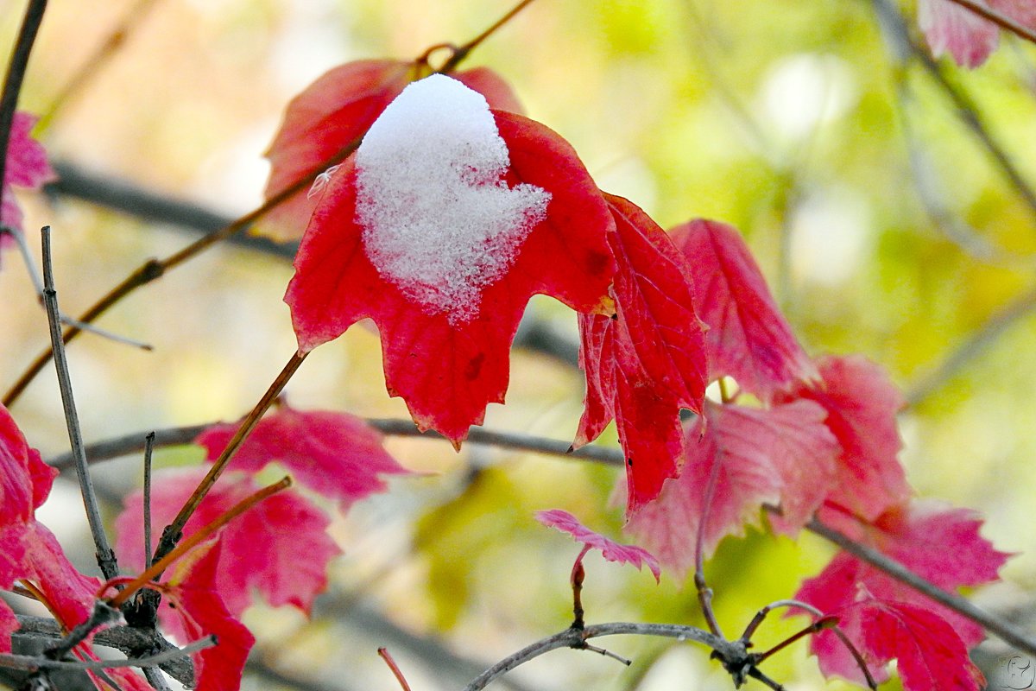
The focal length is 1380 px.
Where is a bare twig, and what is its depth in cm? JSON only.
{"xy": [72, 419], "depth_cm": 26.1}
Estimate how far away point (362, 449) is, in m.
0.374
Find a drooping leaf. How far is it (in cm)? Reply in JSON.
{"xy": [450, 247], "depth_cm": 25.1}
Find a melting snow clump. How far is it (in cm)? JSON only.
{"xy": [441, 197], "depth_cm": 25.3}
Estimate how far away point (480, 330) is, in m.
0.251
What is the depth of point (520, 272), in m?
0.253
